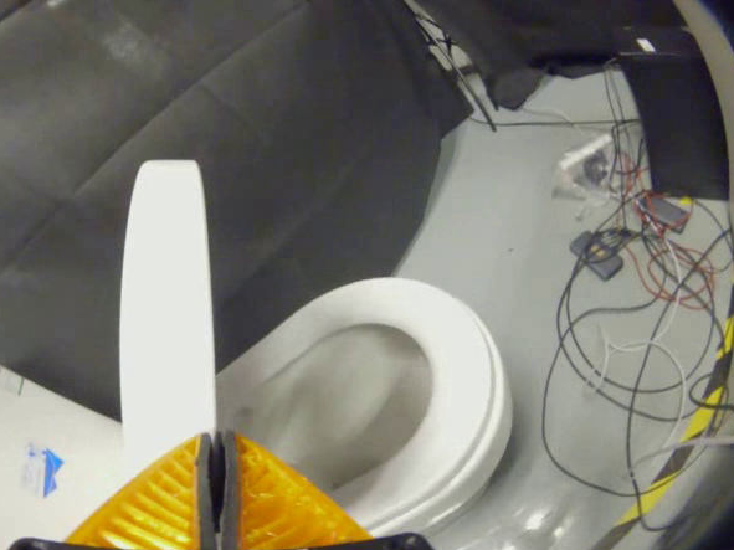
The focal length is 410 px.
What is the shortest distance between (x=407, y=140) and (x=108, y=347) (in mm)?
823

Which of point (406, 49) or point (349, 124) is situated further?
point (406, 49)

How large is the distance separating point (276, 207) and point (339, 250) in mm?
179

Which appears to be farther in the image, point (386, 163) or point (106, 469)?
point (386, 163)

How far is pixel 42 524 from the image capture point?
211 mm

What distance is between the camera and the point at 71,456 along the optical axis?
30.9 centimetres

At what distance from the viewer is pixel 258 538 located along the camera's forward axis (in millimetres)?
75

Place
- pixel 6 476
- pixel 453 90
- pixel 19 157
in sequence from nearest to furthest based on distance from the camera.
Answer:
pixel 6 476 → pixel 19 157 → pixel 453 90

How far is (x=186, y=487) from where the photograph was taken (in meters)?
0.092

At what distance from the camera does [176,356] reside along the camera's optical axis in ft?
0.429

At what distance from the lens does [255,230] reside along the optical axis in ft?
2.325

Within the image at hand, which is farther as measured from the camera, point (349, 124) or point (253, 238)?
point (349, 124)

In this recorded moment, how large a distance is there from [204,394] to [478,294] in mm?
760

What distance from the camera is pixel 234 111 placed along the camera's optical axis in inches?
24.78

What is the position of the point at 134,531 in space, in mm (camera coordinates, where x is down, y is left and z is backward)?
(72, 48, -67)

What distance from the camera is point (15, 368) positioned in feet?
1.568

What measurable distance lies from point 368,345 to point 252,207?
39.0 cm

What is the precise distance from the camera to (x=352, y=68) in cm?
78.0

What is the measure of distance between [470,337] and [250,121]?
564mm

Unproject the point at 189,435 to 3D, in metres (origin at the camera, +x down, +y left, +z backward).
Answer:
(0.067, 0.059, -0.125)

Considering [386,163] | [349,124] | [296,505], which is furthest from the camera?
[386,163]

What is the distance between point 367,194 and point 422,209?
19.7cm

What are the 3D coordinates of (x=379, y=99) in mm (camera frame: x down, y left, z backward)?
(-443, -57, -844)
